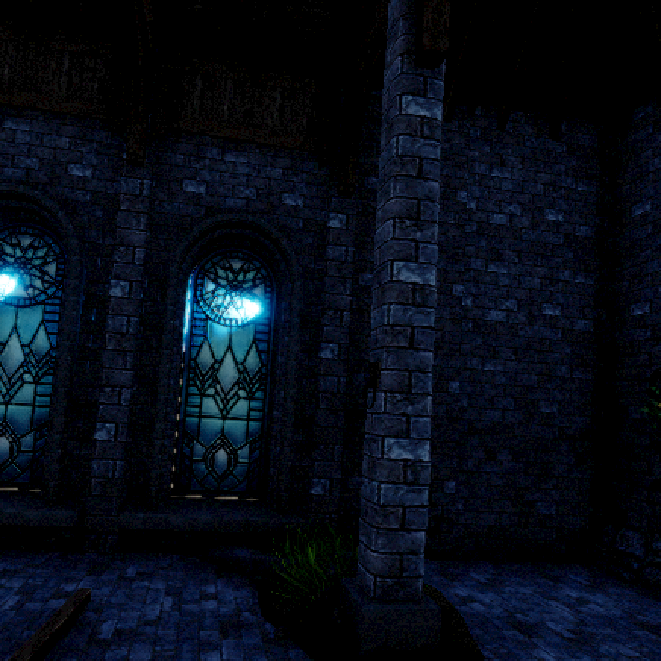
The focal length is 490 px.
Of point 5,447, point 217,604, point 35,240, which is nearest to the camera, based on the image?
point 217,604

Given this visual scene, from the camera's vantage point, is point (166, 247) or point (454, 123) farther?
point (454, 123)

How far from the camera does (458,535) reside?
725 cm

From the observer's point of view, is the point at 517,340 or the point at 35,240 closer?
the point at 35,240

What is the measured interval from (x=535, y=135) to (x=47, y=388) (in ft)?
28.1

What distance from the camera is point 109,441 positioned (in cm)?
611

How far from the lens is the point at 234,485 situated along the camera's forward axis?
688 cm

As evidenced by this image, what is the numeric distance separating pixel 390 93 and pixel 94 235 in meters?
4.23

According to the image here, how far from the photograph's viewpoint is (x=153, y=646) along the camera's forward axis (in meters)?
3.77

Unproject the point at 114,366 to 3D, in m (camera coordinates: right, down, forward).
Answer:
(-2.93, 0.48, 6.26)

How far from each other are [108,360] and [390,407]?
13.2ft

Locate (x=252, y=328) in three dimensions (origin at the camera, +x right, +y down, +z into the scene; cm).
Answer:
(-121, -2, 729)

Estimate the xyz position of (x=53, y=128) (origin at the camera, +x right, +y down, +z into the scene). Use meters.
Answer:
(-3.85, -2.79, 6.57)

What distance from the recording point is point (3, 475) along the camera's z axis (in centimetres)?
609

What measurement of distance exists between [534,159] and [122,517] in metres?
8.27

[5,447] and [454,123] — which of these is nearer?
[5,447]

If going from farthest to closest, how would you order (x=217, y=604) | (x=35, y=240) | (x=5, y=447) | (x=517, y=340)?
(x=517, y=340) → (x=35, y=240) → (x=5, y=447) → (x=217, y=604)

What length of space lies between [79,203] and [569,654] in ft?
25.1

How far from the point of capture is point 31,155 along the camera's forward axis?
21.1 feet

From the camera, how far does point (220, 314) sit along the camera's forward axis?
7190mm

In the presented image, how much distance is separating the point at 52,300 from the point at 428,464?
5569 mm

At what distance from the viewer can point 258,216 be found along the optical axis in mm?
7159

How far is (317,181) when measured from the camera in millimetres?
7475
